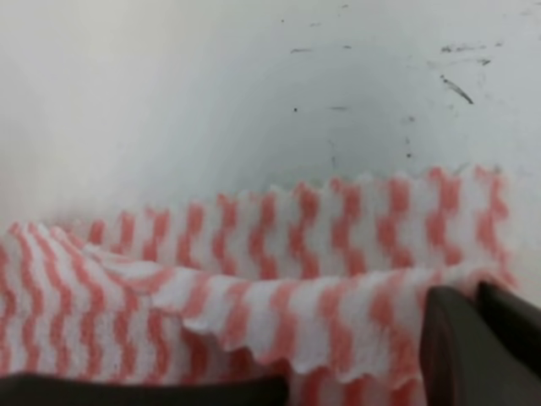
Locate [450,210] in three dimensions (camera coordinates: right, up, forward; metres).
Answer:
(0.052, 0.002, 0.143)

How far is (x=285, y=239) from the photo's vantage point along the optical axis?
15.9 centimetres

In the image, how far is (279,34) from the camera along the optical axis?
0.200 meters

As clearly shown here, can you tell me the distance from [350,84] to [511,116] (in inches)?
2.12

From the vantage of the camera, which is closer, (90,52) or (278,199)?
(278,199)

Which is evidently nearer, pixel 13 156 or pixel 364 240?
pixel 364 240

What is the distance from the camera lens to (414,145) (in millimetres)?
170

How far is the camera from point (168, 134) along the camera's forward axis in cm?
20.7

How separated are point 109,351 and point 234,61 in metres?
0.118

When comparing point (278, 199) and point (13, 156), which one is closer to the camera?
point (278, 199)

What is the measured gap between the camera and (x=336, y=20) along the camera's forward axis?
192 mm

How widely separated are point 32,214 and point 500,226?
0.182 metres

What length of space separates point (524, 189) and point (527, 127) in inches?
0.78

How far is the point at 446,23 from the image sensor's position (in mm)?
176

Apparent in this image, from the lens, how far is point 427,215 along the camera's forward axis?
14.5 cm

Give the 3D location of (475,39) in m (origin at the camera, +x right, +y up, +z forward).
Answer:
(0.071, 0.059, 0.171)

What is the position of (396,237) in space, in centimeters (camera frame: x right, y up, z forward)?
(3.8, -0.5, 14.6)

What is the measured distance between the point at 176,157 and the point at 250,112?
0.035m

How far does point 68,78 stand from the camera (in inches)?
9.28

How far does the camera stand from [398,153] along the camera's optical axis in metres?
0.171

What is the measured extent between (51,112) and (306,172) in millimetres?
127
